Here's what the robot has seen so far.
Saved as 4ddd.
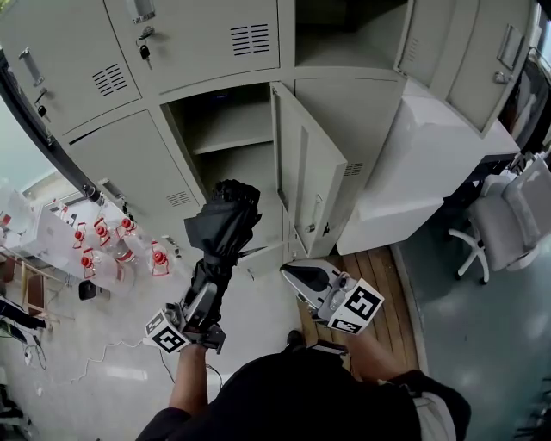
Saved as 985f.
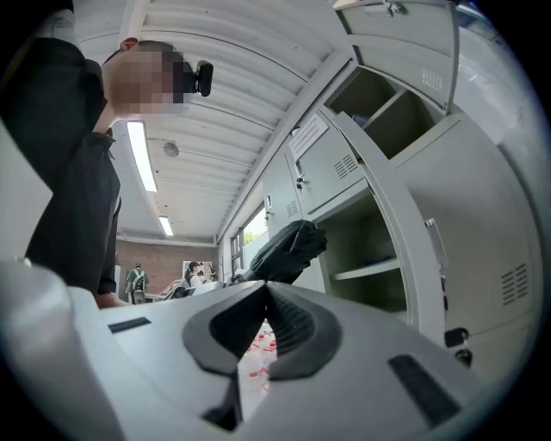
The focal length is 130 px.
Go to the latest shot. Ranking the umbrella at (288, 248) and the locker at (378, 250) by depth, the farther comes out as the locker.
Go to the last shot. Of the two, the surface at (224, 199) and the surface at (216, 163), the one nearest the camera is the surface at (216, 163).
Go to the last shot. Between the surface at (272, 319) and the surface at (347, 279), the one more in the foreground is the surface at (272, 319).
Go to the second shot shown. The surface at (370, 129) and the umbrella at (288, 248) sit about 53.0 cm from each other.
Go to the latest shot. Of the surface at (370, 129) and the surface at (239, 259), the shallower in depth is the surface at (370, 129).
